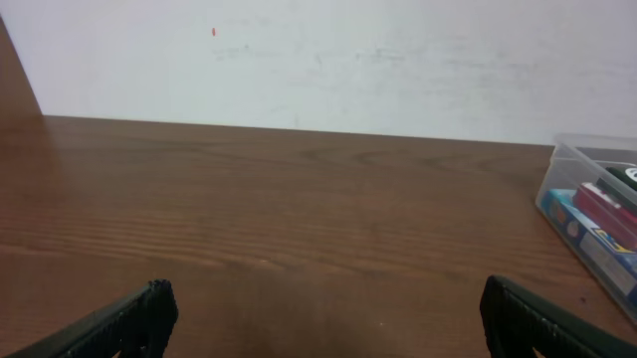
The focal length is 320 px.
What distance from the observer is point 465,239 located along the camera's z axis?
0.379m

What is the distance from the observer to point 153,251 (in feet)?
1.109

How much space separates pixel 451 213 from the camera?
42.0 centimetres

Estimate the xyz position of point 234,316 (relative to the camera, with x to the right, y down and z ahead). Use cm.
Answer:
(-7.5, 11.8, 27.7)

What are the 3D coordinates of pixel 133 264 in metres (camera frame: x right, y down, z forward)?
(-0.188, 0.085, 0.322)

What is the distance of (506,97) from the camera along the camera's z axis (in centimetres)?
57.1

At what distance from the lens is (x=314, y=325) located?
273 mm

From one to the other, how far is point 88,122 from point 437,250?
66.0 cm

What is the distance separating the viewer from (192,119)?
62.5 cm

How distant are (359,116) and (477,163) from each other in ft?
0.721

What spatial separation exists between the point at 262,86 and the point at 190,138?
15.9cm

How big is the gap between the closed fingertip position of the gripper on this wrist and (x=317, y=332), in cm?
19.7

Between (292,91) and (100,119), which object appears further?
(100,119)

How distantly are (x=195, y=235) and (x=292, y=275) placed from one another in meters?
0.125

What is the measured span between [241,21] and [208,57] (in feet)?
0.285

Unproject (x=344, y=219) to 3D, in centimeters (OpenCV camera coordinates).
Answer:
(2.9, 4.9, 39.9)

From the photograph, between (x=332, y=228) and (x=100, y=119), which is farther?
(x=100, y=119)

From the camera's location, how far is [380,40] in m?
0.531

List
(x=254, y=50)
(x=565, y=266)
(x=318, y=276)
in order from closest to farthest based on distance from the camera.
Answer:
(x=318, y=276)
(x=565, y=266)
(x=254, y=50)

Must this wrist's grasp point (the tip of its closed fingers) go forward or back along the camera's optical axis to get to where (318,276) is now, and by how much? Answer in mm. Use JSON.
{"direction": "forward", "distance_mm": 224}

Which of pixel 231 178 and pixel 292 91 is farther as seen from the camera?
pixel 292 91

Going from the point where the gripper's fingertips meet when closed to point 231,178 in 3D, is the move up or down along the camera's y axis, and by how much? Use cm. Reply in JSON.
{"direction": "up", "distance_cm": 3.5}

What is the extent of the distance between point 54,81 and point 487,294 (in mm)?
780

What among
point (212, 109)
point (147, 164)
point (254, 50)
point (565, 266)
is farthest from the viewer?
point (212, 109)

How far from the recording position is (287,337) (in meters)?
0.263

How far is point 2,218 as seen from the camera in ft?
1.222

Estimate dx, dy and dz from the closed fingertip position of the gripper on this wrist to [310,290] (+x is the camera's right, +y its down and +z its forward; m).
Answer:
(-0.009, 0.071, 0.209)
